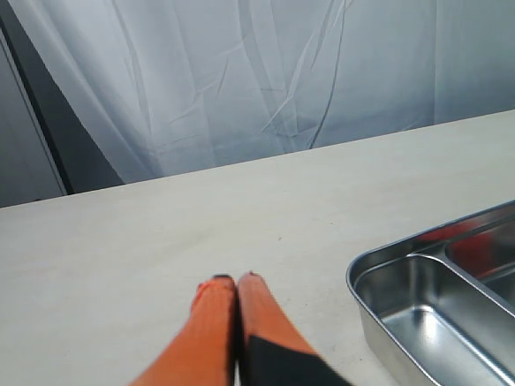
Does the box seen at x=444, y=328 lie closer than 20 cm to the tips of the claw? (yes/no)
no

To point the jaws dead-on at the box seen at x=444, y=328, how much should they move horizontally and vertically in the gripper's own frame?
right by 16.5 cm; down by 14.8 cm

